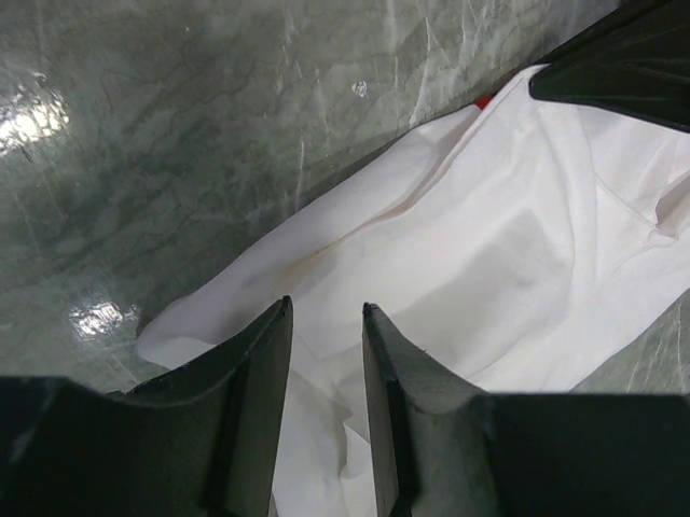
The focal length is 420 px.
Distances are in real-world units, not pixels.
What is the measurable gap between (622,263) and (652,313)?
84 millimetres

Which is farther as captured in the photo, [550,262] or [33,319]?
[550,262]

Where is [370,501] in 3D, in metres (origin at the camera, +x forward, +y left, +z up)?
(0.255, -0.016, -0.147)

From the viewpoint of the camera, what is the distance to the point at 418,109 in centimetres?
19.4

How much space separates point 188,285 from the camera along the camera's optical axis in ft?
0.560

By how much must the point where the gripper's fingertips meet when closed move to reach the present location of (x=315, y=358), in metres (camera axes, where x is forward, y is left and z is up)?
(0.053, 0.008, -0.029)

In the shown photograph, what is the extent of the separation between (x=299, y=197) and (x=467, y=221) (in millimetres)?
90

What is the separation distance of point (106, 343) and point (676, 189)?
0.361 meters

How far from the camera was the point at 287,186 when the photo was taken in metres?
0.177

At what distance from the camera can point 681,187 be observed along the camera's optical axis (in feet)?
0.965

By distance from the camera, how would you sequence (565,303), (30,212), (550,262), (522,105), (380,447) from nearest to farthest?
(380,447) < (30,212) < (522,105) < (550,262) < (565,303)

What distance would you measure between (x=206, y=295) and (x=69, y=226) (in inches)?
2.16

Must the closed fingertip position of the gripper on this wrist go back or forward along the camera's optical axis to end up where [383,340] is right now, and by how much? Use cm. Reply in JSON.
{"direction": "back", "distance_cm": 4.3}

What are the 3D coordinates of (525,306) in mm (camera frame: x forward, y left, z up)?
(218, -94, -23)

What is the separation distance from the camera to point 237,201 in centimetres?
16.9

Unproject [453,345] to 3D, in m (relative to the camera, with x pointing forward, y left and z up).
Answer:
(0.204, -0.053, -0.041)

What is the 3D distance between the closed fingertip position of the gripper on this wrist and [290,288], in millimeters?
28

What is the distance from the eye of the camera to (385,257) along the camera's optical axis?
0.200 m

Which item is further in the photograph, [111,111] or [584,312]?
[584,312]

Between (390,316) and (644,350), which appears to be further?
(644,350)

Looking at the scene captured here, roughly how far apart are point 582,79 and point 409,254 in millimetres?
113

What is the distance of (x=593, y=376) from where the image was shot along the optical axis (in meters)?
0.350

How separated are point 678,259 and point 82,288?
1.289 feet

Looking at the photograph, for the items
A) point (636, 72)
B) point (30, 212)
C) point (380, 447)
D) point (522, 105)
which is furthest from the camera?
point (522, 105)

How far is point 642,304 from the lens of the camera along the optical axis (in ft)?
1.044

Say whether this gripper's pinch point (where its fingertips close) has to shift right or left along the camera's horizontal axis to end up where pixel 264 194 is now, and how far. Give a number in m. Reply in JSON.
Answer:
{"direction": "left", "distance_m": 0.026}

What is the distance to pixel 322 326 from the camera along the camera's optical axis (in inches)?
7.77
